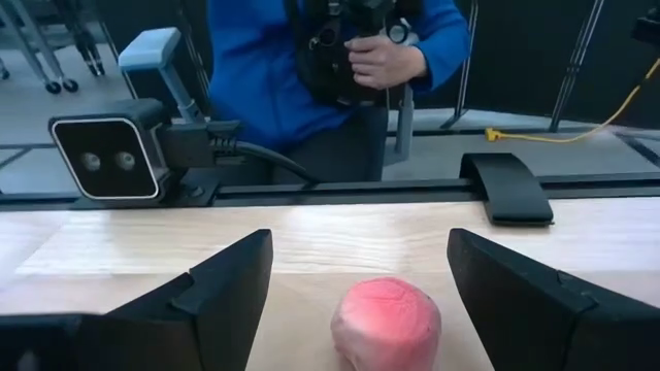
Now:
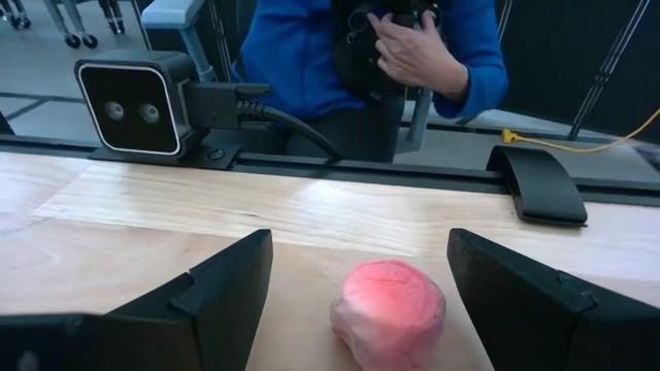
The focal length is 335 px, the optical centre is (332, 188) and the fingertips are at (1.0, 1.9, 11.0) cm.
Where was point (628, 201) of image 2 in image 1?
[592, 194]
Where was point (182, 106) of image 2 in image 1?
[156, 150]
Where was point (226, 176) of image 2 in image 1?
[207, 213]
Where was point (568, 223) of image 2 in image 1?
[536, 222]
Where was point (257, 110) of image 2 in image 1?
[230, 146]
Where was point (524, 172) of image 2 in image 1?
[491, 177]
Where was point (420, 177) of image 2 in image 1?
[395, 192]
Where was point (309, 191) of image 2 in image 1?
[289, 218]
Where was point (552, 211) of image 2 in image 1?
[519, 213]
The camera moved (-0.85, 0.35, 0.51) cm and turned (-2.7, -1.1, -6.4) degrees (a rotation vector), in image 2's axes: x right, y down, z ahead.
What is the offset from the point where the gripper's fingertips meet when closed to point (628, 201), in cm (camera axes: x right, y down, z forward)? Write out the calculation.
Match in image 1: (592, 194)
Lens distortion: small
With the camera's turn undone = (592, 194) rotated by (2.7, 1.1, 6.4) degrees = (601, 208)
Parallax in x = 601 - 628 = -27 px
Pixels from centre = 601 - 332 = 269 px
Depth = (focal length * move right - pixels from centre * move ahead) / parallax = (335 * (-0.85) - 269 * 0.51) / (-27) = (-284.75 - 137.19) / (-27) = -421.94 / (-27) = 15.6 cm
Right of the camera: about 14.0 cm
Down from the camera: about 0.6 cm
Offset = (right, down, depth) - fingertips = (14.0, 0.6, 15.6) - (1.0, 1.9, 11.0) = (13.0, -1.3, 4.6) cm
Is that point where the fingertips would close? no
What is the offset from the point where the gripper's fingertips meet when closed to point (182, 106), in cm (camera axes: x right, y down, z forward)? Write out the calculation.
Match in image 1: (156, 150)
Lens distortion: small
With the camera's turn undone = (156, 150) rotated by (2.7, 1.1, 6.4) degrees = (169, 115)
Parallax in x = 169 - 182 = -13 px
Pixels from centre = 169 - 332 = -163 px
Depth = (focal length * move right - pixels from centre * move ahead) / parallax = (335 * (-0.85) - (-163) * 0.51) / (-13) = (-284.75 - (-83.13)) / (-13) = -201.62 / (-13) = 15.5 cm
Right of the camera = (x - centre x) * depth / focal length = (182 - 332) * 15.5 / 335 = -6.9 cm
Down from the camera = (y - centre y) * depth / focal length = (106 - 188) * 15.5 / 335 = -3.8 cm
Offset = (right, down, depth) - fingertips = (-6.9, -3.8, 15.5) - (1.0, 1.9, 11.0) = (-7.9, -5.7, 4.5) cm
Is that point where the fingertips would close? no
